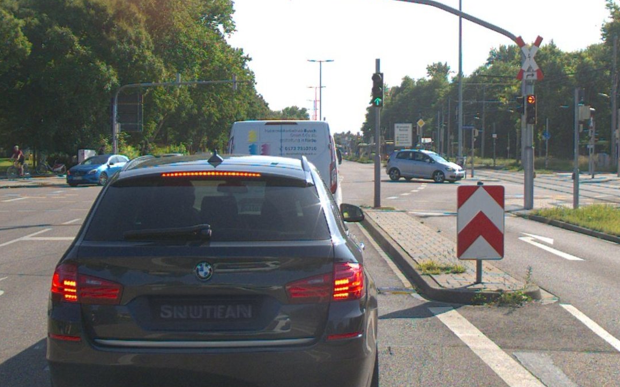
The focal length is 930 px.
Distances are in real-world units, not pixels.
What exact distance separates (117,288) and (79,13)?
5511 cm

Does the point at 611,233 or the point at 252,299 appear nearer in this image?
the point at 252,299

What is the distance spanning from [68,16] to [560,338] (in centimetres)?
5273

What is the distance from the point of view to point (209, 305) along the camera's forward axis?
15.3ft

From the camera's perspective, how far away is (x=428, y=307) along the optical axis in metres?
9.19

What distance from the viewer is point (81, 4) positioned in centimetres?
5703

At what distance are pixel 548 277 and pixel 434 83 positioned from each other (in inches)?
120

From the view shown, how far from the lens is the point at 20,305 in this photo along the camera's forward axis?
30.6ft

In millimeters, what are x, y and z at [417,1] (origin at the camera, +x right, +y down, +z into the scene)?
(3088, -5293, 26738)

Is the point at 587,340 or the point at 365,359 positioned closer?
the point at 365,359

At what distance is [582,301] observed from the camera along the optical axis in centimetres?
947

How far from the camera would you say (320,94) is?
256 feet

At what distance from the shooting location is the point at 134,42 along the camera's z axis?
5823 cm

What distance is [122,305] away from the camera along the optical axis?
15.0 ft

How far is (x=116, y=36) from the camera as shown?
57.2 meters

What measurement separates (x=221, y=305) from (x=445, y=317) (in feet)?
14.8

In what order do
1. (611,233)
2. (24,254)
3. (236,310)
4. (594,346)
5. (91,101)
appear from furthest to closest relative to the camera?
1. (91,101)
2. (611,233)
3. (24,254)
4. (594,346)
5. (236,310)

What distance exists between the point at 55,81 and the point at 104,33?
485 centimetres

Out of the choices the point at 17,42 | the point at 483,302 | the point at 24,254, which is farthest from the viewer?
the point at 17,42

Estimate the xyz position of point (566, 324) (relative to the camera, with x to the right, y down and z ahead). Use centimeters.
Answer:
(226, 110, 830)

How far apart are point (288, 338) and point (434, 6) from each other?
76.0 feet

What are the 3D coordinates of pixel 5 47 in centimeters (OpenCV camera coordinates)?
(-1721, -789, 5233)
